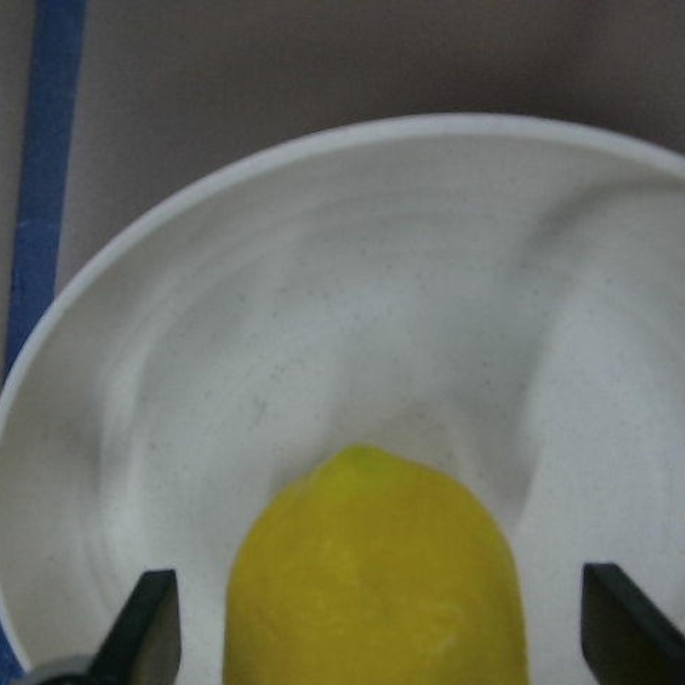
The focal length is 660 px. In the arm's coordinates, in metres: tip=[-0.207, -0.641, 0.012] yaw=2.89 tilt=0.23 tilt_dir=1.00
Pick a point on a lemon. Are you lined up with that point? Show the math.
Lemon: pixel (373, 570)
Spot straight below the gripper: (377, 559)
Error right in the image ≈ -0.001 m
Error up in the image ≈ 0.036 m
Image right, in the arm's axes = (cos(yaw), sin(yaw)) = (cos(2.89), sin(2.89)) = (-0.969, 0.249)
Image up, in the arm's axes = (-sin(yaw), cos(yaw)) = (-0.249, -0.969)
Move = error right · image right + error up · image up = -0.001 · (-0.969, 0.249) + 0.036 · (-0.249, -0.969) = (-0.008, -0.035) m
Goal = tip + move = (-0.207, -0.641) + (-0.008, -0.035) = (-0.215, -0.676) m
Length of the move = √((-0.008)² + (-0.035)²) = 0.036 m
Lined up (within 0.02 m)? 0.036 ≥ 0.02, so no
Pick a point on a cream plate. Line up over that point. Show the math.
Cream plate: pixel (438, 256)
Spot straight below the gripper: (377, 559)
Error right in the image ≈ 0.013 m
Error up in the image ≈ 0.080 m
Image right, in the arm's axes = (cos(yaw), sin(yaw)) = (cos(2.89), sin(2.89)) = (-0.969, 0.249)
Image up, in the arm's axes = (-sin(yaw), cos(yaw)) = (-0.249, -0.969)
Move = error right · image right + error up · image up = 0.013 · (-0.969, 0.249) + 0.080 · (-0.249, -0.969) = (-0.033, -0.074) m
Goal = tip + move = (-0.207, -0.641) + (-0.033, -0.074) = (-0.240, -0.715) m
Length of the move = √((-0.033)² + (-0.074)²) = 0.081 m
Lined up before the move (within 0.02 m)? 0.081 ≥ 0.02, so no
